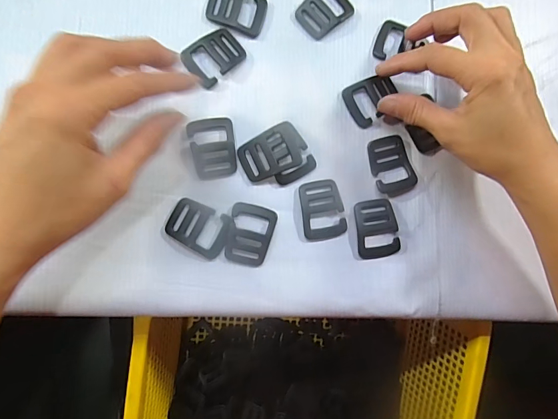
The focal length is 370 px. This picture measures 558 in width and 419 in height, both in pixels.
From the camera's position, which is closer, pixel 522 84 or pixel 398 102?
pixel 522 84

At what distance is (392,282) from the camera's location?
0.285m

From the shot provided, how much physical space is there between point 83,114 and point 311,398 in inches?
14.33

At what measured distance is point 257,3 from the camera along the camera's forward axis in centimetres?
28.4

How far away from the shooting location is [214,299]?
267mm

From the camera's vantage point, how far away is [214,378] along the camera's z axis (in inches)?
15.57

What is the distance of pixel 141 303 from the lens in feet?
0.852

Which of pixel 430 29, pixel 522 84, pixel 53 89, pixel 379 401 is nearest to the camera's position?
pixel 53 89

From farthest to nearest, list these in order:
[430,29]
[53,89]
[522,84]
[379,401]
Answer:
1. [379,401]
2. [430,29]
3. [522,84]
4. [53,89]

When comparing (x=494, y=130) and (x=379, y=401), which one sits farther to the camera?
(x=379, y=401)

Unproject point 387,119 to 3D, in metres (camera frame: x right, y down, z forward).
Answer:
(0.086, -0.071, 0.294)

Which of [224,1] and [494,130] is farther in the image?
[224,1]

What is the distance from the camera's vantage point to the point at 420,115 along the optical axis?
26.4 centimetres

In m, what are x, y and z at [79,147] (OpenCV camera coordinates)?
(-0.094, -0.029, 0.176)

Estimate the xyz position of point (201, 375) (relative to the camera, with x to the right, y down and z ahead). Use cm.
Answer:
(-8.2, 17.5, 39.4)

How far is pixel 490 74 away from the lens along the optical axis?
0.750ft

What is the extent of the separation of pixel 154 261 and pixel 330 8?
232 millimetres

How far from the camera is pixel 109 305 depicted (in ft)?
0.840

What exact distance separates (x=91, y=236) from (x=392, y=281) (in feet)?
0.721

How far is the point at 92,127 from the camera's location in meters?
0.179

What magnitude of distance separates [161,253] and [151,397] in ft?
0.549

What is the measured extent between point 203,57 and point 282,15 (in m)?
0.070

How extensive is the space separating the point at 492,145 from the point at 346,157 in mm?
98
